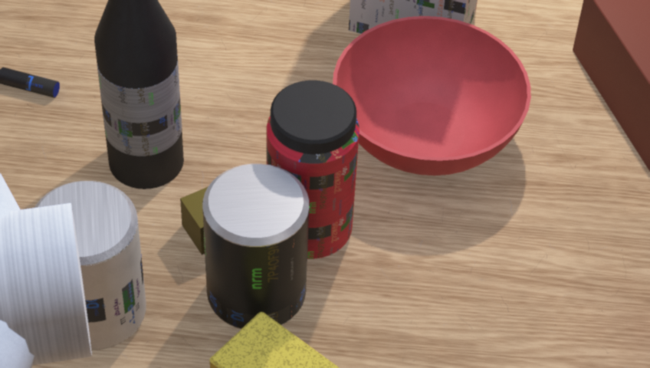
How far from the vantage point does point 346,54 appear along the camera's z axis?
1.234 meters

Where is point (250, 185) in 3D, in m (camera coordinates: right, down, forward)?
(-0.052, 0.001, 1.072)

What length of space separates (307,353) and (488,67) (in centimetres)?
32.1

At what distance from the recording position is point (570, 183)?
48.32 inches

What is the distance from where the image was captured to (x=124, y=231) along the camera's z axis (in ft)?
3.422

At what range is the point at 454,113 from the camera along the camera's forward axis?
126.7 cm

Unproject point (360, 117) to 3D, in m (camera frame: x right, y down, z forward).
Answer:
(0.029, -0.054, 1.245)

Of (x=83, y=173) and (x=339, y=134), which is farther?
(x=83, y=173)

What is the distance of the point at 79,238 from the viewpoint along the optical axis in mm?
1038

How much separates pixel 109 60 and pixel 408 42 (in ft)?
0.921

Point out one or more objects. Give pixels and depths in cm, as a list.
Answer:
- battery [29,82]: 126.2 cm
- can [255,244]: 104.4 cm

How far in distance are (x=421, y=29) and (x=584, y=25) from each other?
13.9 centimetres

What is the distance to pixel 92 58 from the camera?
4.264 ft

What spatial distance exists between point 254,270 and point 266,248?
0.085 feet

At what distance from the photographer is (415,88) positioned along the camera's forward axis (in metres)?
1.279

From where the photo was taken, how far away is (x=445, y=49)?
4.181 ft

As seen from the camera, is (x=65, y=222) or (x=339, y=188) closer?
(x=65, y=222)

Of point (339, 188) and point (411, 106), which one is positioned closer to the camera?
point (339, 188)
